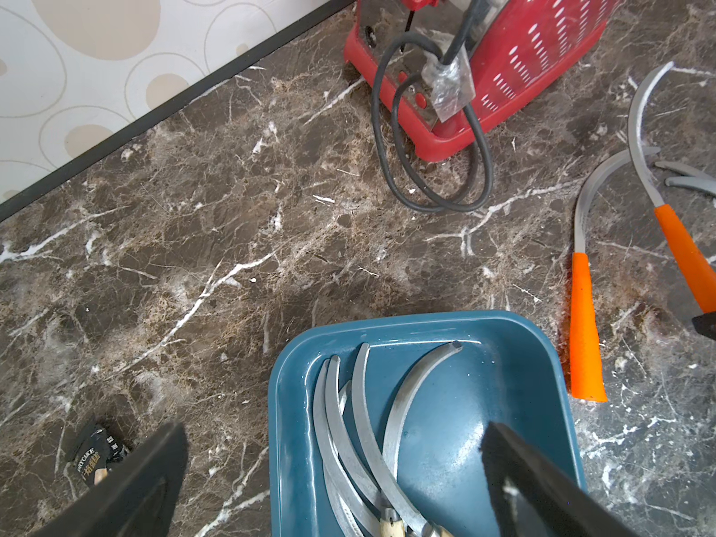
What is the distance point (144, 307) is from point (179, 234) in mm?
84

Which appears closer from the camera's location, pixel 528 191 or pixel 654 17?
pixel 528 191

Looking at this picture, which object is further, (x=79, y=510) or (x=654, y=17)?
(x=654, y=17)

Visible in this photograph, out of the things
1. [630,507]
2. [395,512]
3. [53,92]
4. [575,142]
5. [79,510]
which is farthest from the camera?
[575,142]

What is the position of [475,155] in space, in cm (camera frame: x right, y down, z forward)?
(13.6, -12.4, 36.4)

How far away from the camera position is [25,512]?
275mm

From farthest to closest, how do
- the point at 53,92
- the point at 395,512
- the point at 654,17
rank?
the point at 654,17
the point at 53,92
the point at 395,512

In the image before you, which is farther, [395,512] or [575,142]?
[575,142]

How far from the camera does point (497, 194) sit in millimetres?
364

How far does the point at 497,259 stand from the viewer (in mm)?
352

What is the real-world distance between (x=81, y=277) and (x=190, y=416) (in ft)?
0.630

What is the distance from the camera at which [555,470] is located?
0.075 m

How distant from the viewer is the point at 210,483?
29.3cm

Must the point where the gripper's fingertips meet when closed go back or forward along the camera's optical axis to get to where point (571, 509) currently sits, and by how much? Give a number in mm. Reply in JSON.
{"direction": "back", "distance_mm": 30}

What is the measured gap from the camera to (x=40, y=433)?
0.941ft

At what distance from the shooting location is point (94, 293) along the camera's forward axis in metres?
0.312

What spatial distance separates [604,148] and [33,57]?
0.617 meters

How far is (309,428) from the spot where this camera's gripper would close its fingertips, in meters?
0.234

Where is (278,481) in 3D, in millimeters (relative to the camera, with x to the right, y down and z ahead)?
(-64, 158, 234)

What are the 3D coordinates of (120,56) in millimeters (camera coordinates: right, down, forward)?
(-260, -217, 308)

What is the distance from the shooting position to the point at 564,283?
35.2cm

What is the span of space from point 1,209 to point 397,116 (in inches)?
18.94

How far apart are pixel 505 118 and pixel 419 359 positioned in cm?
27.9

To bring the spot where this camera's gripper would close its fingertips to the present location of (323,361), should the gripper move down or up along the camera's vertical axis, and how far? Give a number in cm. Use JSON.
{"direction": "down", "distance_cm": 4.2}

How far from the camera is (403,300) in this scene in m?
0.336

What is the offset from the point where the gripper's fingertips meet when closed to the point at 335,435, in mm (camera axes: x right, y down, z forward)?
(-15, 102, 197)

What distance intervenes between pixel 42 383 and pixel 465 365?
45.0 centimetres
